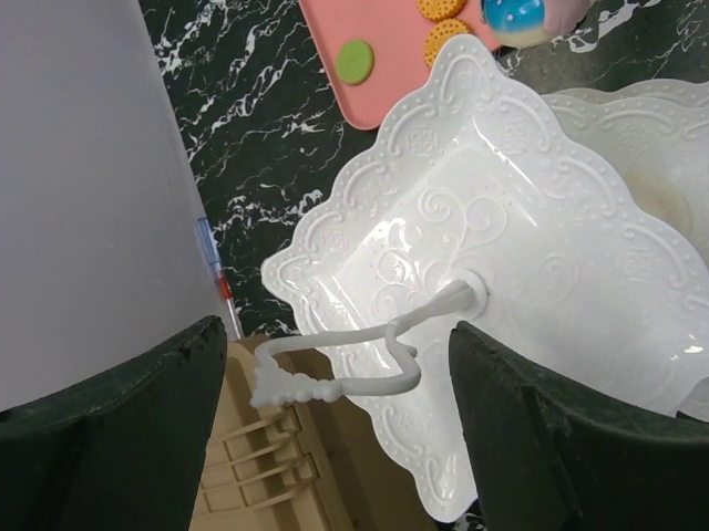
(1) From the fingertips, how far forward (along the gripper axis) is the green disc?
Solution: 40.4 centimetres
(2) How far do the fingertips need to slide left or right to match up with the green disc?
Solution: right 1.6 centimetres
